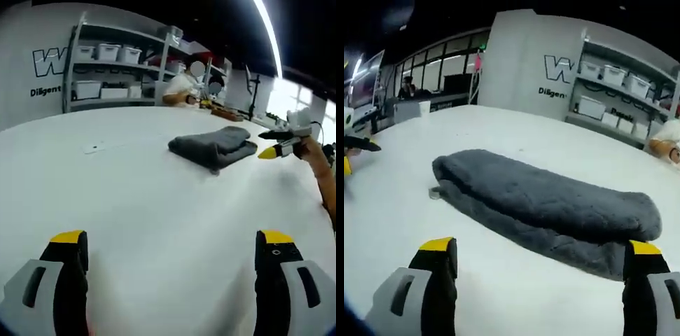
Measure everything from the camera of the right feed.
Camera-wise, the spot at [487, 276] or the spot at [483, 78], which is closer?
spot at [487, 276]
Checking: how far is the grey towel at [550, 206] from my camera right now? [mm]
171
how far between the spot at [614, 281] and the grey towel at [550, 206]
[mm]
136
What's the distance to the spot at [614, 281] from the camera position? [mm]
108
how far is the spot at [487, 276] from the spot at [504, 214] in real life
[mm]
81
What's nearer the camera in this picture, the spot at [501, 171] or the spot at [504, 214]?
spot at [504, 214]
